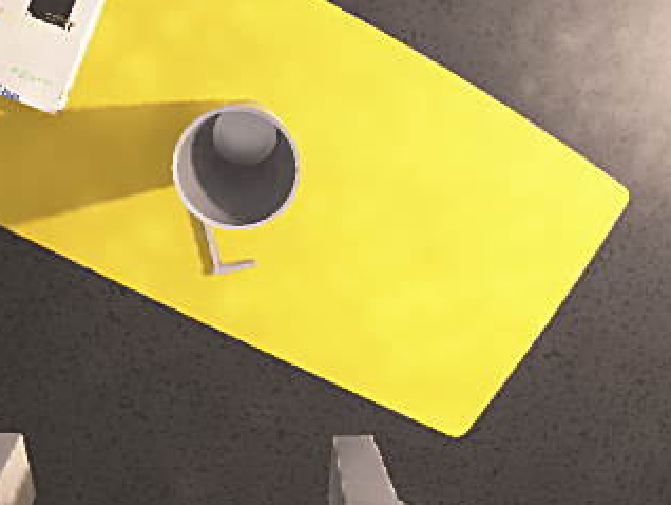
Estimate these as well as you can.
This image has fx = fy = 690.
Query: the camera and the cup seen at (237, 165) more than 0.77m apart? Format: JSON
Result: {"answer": false}
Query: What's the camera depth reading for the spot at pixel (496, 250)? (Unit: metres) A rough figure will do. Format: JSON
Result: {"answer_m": 0.55}
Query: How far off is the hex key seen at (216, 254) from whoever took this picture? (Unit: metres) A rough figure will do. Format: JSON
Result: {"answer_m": 0.53}
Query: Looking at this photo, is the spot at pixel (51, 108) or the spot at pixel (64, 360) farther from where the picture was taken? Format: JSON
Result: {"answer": "spot at pixel (64, 360)"}
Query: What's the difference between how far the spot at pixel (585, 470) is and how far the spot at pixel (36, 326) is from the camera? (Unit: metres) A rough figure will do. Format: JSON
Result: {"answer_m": 0.10}
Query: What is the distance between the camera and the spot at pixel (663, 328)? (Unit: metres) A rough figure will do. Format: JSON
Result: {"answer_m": 0.59}
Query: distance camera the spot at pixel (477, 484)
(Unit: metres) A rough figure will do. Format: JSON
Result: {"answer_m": 0.64}
